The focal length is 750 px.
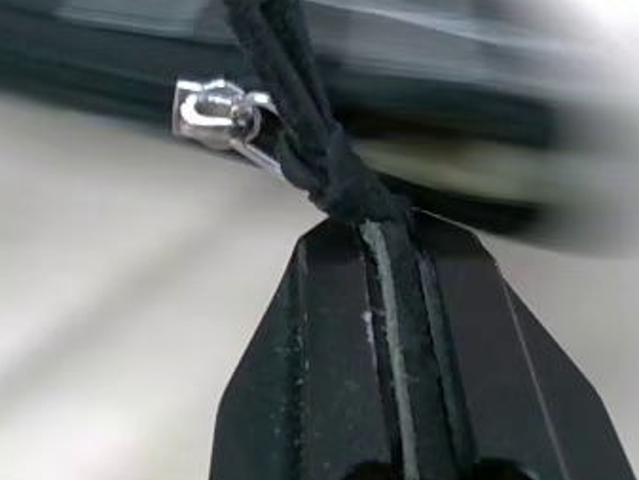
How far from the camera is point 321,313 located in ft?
0.227

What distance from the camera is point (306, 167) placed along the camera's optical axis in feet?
0.276

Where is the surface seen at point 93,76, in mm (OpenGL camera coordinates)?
(-31, 22, -100)

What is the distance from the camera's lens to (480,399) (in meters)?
0.062

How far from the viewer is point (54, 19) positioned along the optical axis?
0.338 ft

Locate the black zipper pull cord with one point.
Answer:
(260, 25)

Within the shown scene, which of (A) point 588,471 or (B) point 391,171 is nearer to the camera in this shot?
(A) point 588,471

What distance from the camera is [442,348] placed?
67mm

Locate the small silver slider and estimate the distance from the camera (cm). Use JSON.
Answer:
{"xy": [217, 112], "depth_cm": 9.1}

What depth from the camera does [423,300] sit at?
7.1 centimetres

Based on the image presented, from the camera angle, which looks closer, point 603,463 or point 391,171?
point 603,463

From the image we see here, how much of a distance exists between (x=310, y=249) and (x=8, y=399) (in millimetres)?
104

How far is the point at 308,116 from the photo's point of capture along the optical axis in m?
0.081

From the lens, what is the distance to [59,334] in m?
0.156

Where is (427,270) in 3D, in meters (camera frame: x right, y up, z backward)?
(0.010, -0.003, -0.074)
